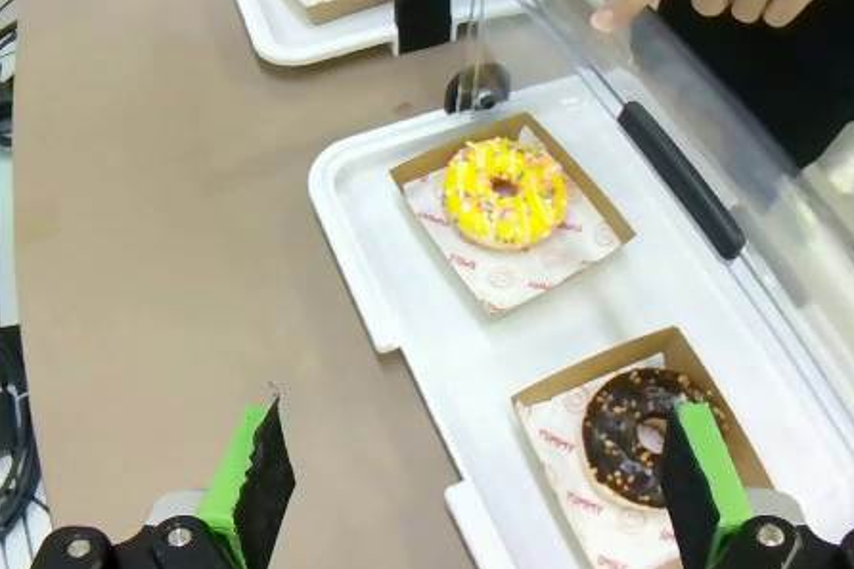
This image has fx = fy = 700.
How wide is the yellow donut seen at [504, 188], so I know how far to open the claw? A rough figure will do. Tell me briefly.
My estimate is 9 centimeters.
